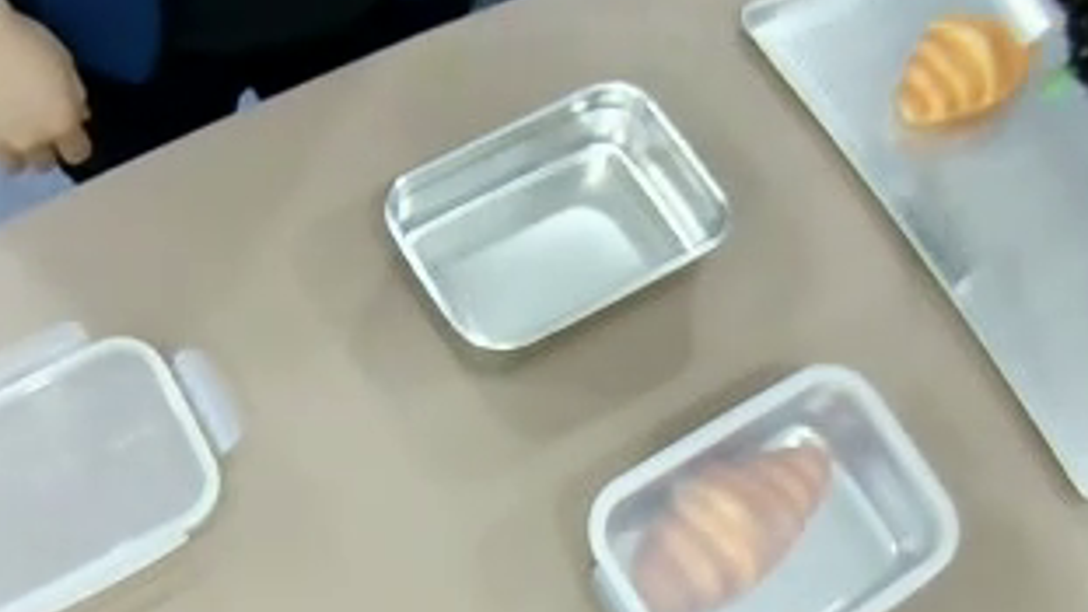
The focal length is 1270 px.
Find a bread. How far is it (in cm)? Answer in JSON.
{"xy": [732, 519], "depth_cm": 66.5}
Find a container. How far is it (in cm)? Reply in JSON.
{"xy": [883, 529], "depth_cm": 69.5}
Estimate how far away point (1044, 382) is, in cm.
73.5
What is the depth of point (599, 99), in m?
0.742
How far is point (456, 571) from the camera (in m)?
0.702
